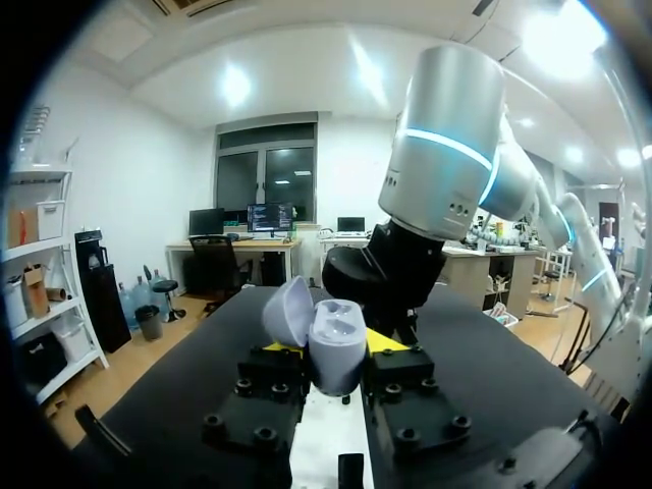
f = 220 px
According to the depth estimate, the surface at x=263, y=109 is 2.34 m from the camera.
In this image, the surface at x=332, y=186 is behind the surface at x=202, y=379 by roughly 2.55 m.
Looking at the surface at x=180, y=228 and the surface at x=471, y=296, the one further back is the surface at x=180, y=228.
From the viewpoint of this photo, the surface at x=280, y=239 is 2.42 m away.
